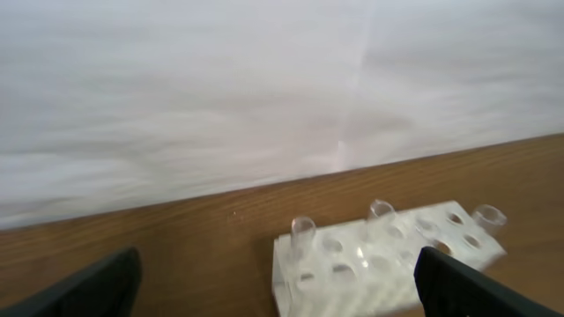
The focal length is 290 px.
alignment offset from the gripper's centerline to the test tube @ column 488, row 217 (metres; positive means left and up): -0.270, -0.157
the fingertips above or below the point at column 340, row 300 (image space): above
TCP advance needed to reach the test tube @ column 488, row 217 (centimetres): 23.4
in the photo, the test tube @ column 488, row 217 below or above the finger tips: above
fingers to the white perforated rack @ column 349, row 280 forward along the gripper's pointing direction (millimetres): 85
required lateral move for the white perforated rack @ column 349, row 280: right
